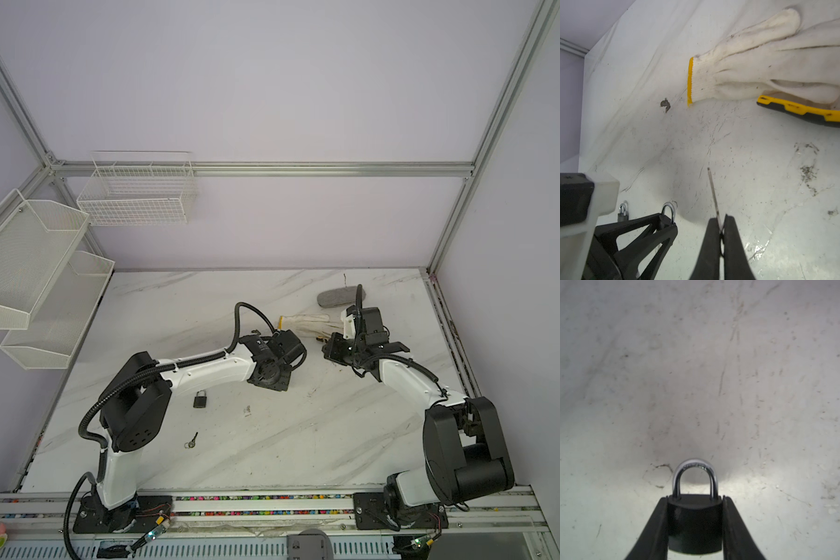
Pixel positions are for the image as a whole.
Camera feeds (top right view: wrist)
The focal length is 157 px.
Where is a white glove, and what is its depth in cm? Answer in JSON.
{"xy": [777, 65], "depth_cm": 15.9}
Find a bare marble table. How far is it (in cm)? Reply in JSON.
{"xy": [765, 193], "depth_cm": 17.8}
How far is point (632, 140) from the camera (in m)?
0.358
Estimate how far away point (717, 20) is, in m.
0.236
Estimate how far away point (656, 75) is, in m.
0.320
